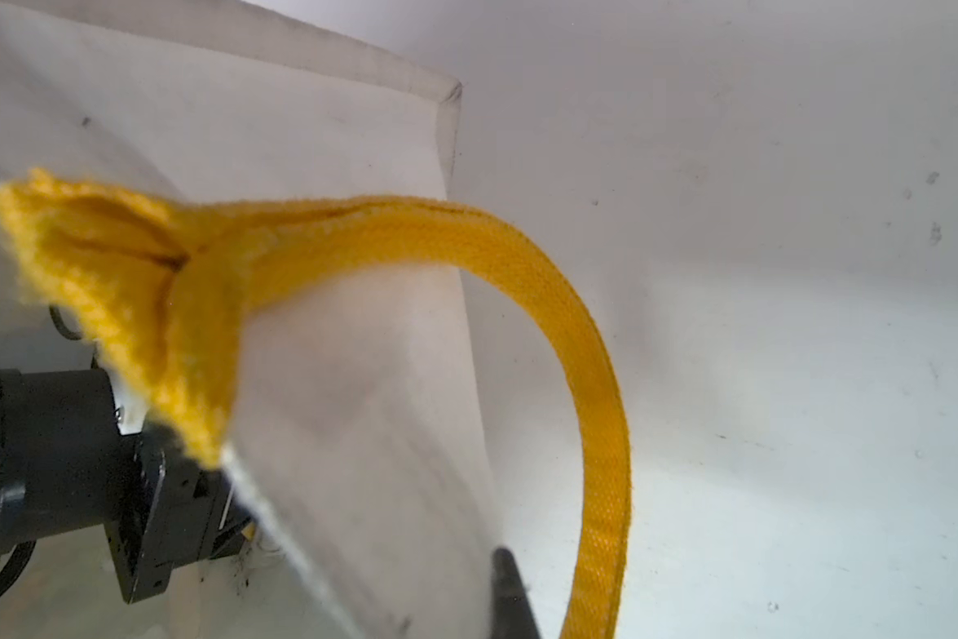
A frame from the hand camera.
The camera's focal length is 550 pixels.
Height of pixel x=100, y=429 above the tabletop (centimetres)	14.4
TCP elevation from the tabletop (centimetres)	18.7
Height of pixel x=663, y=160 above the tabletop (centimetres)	0.0
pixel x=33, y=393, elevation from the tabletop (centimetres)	16.3
